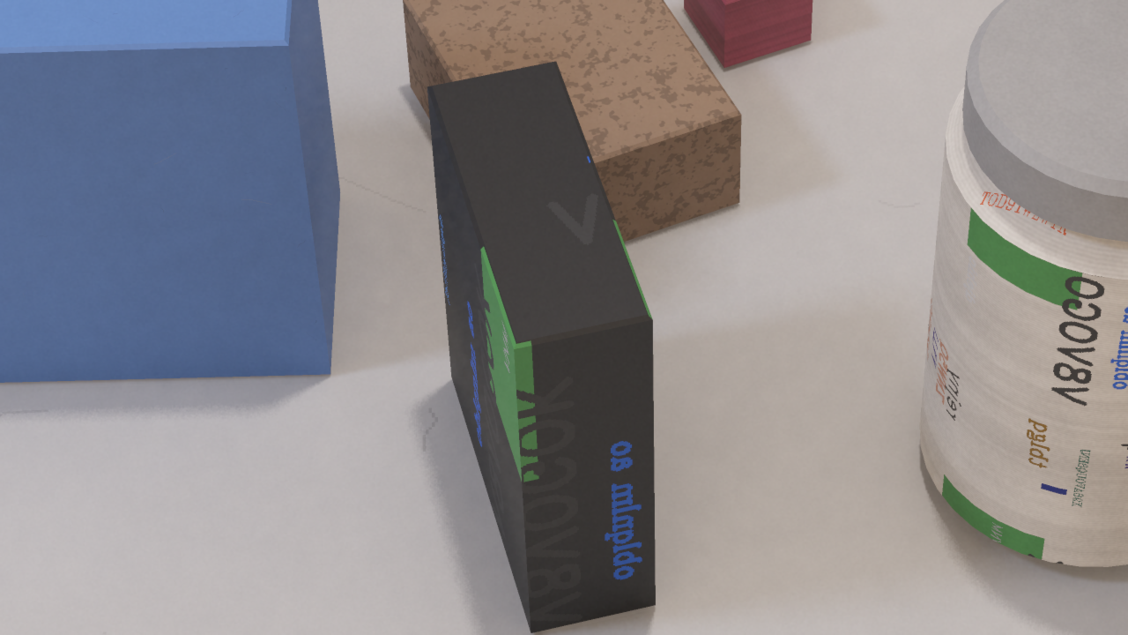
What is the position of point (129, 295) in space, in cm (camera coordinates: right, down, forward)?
(-9.0, -0.5, 64.5)

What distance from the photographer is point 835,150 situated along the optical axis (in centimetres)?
70.6

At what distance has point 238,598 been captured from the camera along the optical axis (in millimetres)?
627

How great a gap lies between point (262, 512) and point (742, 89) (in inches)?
6.28

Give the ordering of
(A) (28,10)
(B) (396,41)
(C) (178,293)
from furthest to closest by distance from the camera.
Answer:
(B) (396,41)
(C) (178,293)
(A) (28,10)

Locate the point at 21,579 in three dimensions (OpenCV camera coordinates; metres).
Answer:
(-0.110, 0.053, 0.631)

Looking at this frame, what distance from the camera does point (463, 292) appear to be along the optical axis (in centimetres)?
61.0

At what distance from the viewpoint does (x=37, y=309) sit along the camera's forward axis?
0.648 metres

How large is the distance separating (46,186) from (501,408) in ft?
0.348

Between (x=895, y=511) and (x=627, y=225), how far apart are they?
0.093 meters

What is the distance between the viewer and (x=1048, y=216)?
21.86 inches

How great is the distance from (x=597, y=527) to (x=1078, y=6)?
0.438ft

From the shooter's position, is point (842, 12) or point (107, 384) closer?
point (107, 384)

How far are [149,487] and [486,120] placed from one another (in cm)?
11.5

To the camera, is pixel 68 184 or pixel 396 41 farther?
pixel 396 41

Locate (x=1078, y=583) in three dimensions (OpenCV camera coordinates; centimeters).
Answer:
(10.3, 5.3, 62.3)

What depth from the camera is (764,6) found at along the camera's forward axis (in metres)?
0.714

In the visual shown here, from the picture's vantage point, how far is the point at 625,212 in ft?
2.234

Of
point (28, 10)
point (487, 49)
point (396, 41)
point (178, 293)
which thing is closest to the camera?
point (28, 10)

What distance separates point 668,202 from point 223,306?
0.103 m

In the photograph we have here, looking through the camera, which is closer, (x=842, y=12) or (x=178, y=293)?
(x=178, y=293)

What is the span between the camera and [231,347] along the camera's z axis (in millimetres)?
657

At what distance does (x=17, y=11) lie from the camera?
600 millimetres
